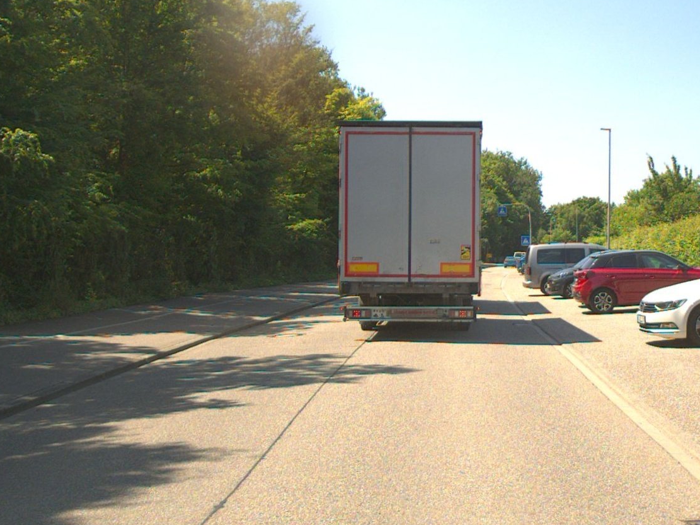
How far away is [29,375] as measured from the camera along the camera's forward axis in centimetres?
1314

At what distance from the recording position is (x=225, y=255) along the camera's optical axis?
45465mm

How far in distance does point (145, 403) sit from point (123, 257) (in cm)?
2104

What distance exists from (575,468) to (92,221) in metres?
22.5

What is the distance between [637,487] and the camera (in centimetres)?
660

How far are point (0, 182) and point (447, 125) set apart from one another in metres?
9.03

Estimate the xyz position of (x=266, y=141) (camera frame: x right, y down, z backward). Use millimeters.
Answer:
(-3507, -4857, -43551)

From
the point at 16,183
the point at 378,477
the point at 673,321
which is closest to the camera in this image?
the point at 378,477

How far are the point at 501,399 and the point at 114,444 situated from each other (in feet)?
12.8

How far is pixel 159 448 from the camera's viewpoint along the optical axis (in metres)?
8.31

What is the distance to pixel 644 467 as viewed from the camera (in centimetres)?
720

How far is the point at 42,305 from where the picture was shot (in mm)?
23877

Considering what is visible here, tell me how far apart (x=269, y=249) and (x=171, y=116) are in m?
19.6

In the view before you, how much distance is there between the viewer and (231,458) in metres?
7.69

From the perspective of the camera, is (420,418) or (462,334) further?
(462,334)

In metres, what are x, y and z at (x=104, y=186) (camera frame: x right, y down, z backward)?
(-7.76, -2.31, -33.33)

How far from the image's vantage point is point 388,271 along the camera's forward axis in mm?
17711

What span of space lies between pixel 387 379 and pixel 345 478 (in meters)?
5.16

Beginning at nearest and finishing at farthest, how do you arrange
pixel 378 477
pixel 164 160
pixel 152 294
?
pixel 378 477, pixel 152 294, pixel 164 160

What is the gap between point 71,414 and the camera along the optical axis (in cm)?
1061

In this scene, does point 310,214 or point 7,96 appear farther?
point 310,214

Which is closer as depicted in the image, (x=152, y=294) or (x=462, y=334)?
(x=462, y=334)

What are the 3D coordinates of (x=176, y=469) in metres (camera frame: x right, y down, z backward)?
(-1.25, 1.42, -7.50)
